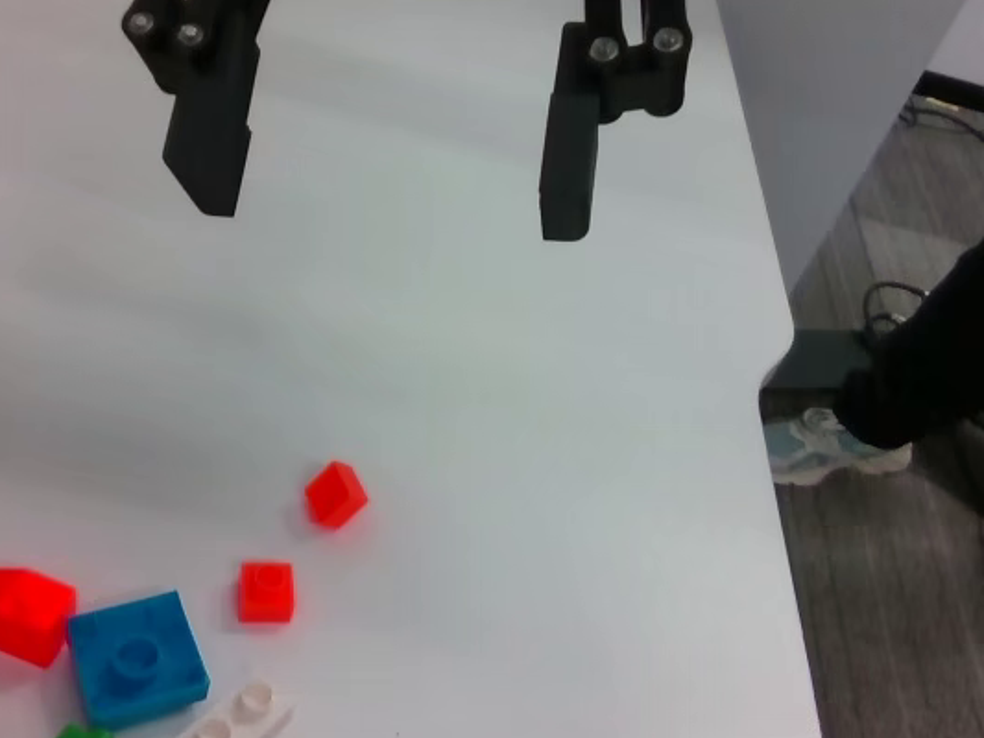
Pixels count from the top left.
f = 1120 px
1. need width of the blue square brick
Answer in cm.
Maybe 3.2 cm.
